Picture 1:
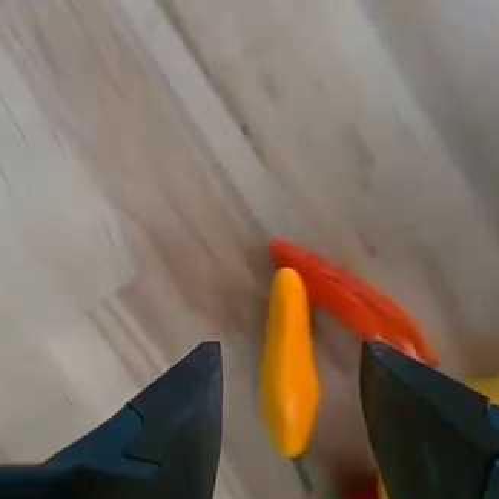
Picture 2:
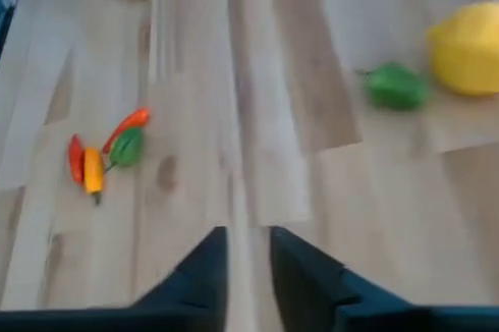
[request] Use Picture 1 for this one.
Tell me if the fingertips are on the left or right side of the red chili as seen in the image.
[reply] left
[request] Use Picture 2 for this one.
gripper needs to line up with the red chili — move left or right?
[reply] left
